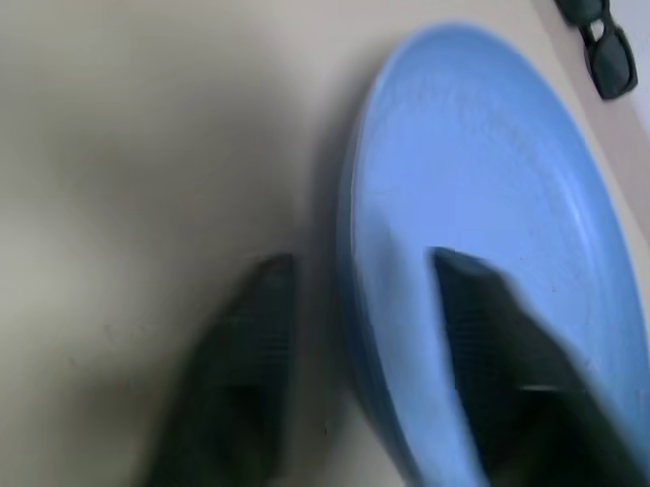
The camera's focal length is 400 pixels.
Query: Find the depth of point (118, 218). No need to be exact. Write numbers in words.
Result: Nine centimetres.
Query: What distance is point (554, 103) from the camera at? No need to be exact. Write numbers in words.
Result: Twenty centimetres.
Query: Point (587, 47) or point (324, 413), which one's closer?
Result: Point (324, 413).
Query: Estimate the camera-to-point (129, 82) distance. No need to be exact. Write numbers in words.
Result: Ten centimetres.
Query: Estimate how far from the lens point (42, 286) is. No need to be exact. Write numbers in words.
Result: Eight centimetres.
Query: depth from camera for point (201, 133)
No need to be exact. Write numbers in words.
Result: Eleven centimetres.
